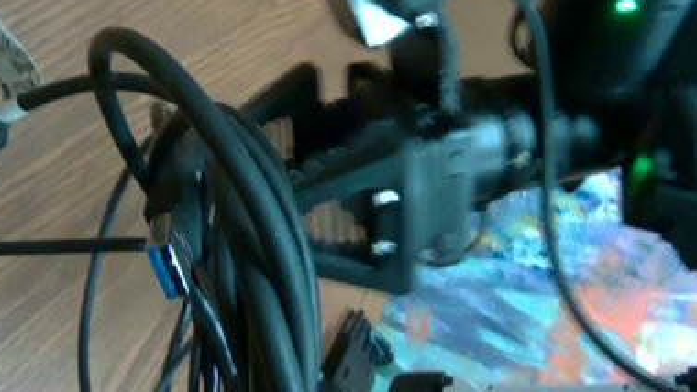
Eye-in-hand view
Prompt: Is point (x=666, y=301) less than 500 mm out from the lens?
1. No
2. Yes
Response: 1. No

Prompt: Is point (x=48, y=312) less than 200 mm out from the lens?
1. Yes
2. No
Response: 2. No

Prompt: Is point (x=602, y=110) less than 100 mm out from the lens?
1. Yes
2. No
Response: 2. No

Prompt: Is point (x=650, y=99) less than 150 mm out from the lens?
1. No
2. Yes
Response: 1. No

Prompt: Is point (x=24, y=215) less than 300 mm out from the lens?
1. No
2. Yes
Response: 1. No

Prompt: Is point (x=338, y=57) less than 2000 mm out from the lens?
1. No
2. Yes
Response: 2. Yes

